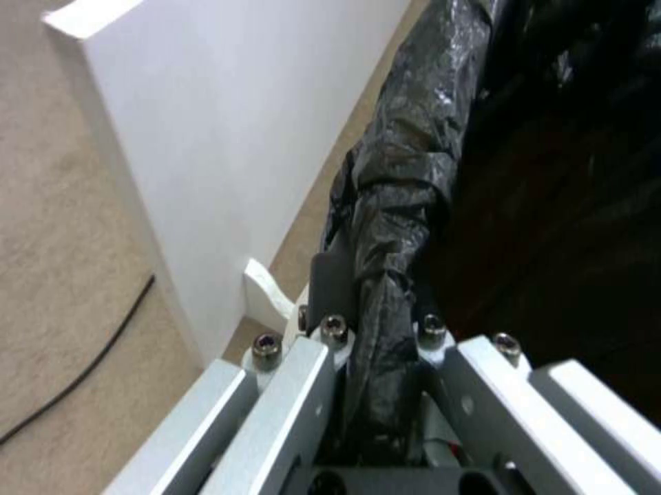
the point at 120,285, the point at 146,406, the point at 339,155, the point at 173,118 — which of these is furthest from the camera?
the point at 339,155

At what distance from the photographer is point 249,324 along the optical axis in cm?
56.9

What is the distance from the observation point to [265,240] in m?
0.54

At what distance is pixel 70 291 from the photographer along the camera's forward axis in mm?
566

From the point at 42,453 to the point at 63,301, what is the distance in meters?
0.18

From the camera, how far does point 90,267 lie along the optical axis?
1.939 feet

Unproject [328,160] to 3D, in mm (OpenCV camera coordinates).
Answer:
(-3, -146, 763)

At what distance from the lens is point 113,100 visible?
0.688ft

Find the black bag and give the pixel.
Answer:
(385, 275)

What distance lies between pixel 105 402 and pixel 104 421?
0.071ft

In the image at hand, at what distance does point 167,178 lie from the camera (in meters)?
0.28

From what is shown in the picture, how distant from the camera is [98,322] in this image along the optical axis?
54.6cm

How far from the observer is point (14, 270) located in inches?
22.57

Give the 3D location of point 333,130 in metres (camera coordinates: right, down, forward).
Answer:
(0.007, -0.188, 0.724)

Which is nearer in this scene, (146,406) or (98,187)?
(146,406)

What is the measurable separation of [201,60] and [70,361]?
0.46 m

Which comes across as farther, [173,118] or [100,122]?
[173,118]

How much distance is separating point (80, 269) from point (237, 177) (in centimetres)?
39.4
